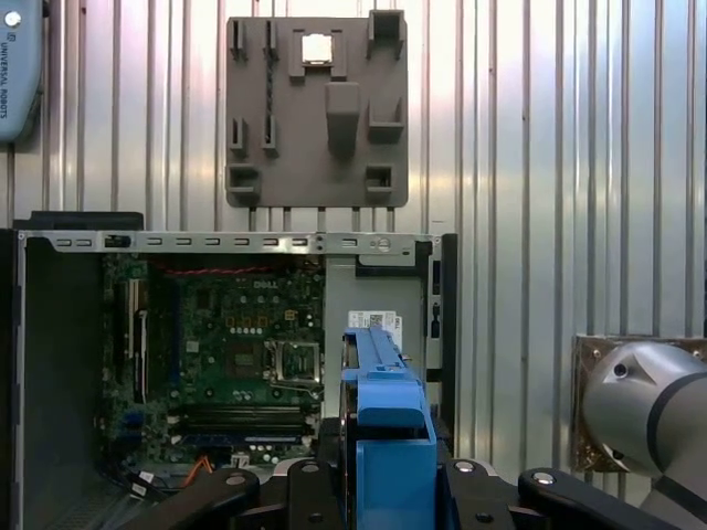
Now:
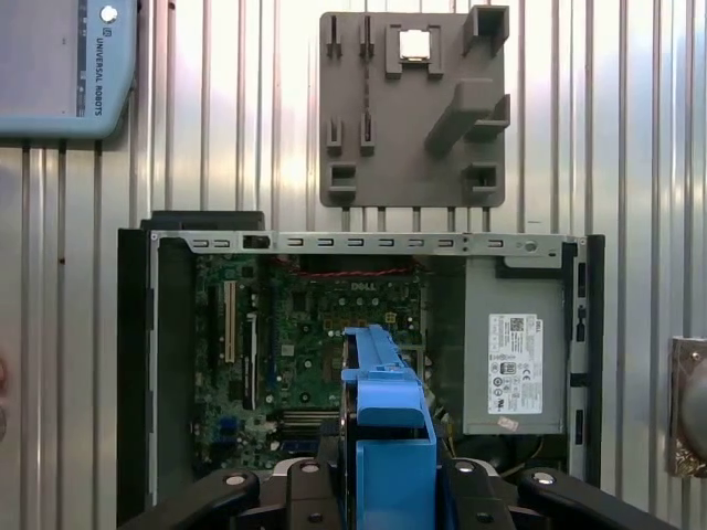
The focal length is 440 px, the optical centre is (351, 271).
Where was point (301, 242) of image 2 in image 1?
[160, 241]
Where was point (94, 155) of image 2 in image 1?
[7, 157]
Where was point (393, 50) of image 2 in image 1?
[296, 54]
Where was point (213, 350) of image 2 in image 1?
[119, 346]
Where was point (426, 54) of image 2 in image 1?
[328, 58]
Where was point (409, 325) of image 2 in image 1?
[308, 322]
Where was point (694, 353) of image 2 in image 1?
[595, 351]
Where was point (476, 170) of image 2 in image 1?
[375, 171]
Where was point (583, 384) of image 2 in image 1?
[438, 380]
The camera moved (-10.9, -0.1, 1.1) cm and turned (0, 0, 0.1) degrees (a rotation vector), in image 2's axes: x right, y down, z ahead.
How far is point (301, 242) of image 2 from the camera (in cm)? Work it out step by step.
Same point in image 1: (160, 241)
Lens distortion: small
Corrected for the turn = (160, 241) rotated by (0, 0, -0.1) degrees = (160, 241)
Parallax in x = 160 − 301 = -141 px
Pixels from centre = 160 − 351 = -191 px
Depth = (focal length × move right − pixels from centre × move ahead) / parallax = (440 × (-10.9) − (-191) × 1.1) / (-141) = (-4796 − (-210.1)) / (-141) = -4585.9 / (-141) = 32.5 cm
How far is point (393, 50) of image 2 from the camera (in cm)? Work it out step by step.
Same point in image 1: (296, 54)
Lens distortion: small
Corrected for the turn = (296, 54) rotated by (0, 0, -0.1) degrees = (296, 54)
Parallax in x = 296 − 393 = -97 px
Pixels from centre = 296 − 351 = -55 px
Depth = (focal length × move right − pixels from centre × move ahead) / parallax = (440 × (-10.9) − (-55) × 1.1) / (-97) = (-4796 − (-60.5)) / (-97) = -4735.5 / (-97) = 48.8 cm
